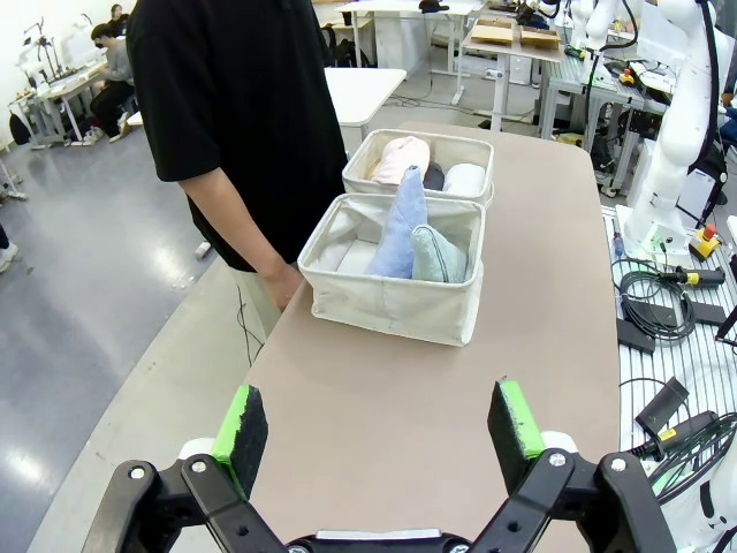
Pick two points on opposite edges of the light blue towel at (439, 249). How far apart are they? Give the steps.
Physical size ~ 7.0 cm
Edges: (439, 233), (439, 281)
Apparent size = 281 - 233 = 48 px
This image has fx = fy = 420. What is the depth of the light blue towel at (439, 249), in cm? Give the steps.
Depth = focal length * physical size / apparent size = 420 * 7.0 / 48 = 61.2 cm
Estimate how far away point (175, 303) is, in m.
1.989
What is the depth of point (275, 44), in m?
0.627
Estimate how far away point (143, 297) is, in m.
2.038
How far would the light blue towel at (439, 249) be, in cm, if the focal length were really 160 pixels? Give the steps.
Depth = focal length * physical size / apparent size = 160 * 7.0 / 48 = 23.3 cm
